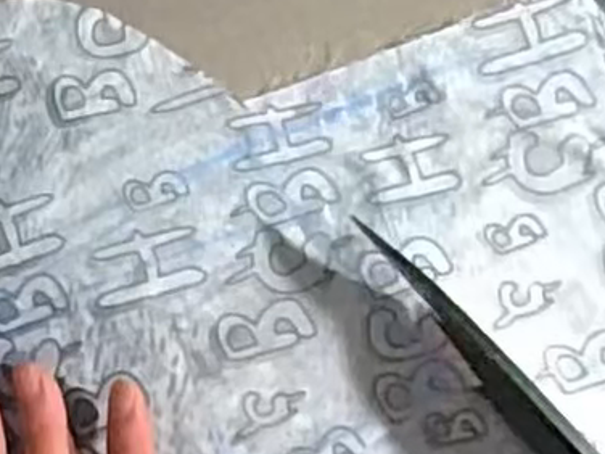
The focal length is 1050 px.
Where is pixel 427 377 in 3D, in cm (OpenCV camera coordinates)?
(4.3, 5.4, 40.0)

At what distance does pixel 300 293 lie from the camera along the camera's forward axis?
0.397 m

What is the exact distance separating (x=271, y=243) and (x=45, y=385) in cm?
9.8

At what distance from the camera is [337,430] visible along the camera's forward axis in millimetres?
401

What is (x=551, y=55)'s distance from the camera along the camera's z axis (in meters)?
0.406

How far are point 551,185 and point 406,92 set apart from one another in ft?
0.204

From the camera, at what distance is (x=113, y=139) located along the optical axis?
1.306ft

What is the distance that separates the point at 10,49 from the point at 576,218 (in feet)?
0.730

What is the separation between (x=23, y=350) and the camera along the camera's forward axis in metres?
0.396

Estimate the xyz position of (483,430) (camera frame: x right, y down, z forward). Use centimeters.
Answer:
(6.3, 7.2, 40.4)

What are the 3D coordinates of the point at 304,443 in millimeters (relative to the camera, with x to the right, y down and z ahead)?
(-1, 79, 401)

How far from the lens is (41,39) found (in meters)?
0.397

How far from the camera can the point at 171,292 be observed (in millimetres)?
398

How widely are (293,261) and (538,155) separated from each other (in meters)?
0.098

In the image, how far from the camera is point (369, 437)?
402 mm

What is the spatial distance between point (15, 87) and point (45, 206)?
48 millimetres

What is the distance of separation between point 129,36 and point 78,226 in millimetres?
76

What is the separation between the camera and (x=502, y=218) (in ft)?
1.322
